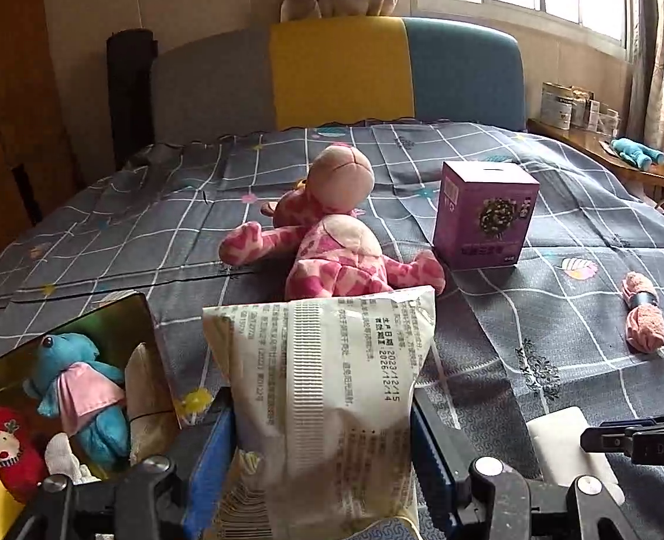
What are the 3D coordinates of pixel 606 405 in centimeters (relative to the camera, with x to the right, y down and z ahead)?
(25.2, 11.6, 23.8)

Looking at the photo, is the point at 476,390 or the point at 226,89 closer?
the point at 476,390

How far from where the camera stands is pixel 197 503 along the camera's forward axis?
6.5cm

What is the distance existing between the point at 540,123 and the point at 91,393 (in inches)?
58.19

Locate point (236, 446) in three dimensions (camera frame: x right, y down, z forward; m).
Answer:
(-0.030, 0.055, 0.100)

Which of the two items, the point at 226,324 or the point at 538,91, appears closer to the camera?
the point at 226,324

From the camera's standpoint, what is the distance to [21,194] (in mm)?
842

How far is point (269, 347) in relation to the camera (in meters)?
0.109

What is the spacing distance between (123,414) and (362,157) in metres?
0.346

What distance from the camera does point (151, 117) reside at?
3.024 ft

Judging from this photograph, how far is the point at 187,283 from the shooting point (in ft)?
1.368

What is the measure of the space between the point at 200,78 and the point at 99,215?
0.502m

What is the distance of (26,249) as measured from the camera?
0.572 m

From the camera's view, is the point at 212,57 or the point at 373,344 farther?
the point at 212,57

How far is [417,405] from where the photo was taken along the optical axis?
10.3 cm

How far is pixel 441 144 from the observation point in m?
0.743

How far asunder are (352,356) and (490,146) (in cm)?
72.5

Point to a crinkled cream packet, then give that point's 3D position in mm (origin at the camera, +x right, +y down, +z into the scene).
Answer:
(321, 413), at (-3, 42, 99)
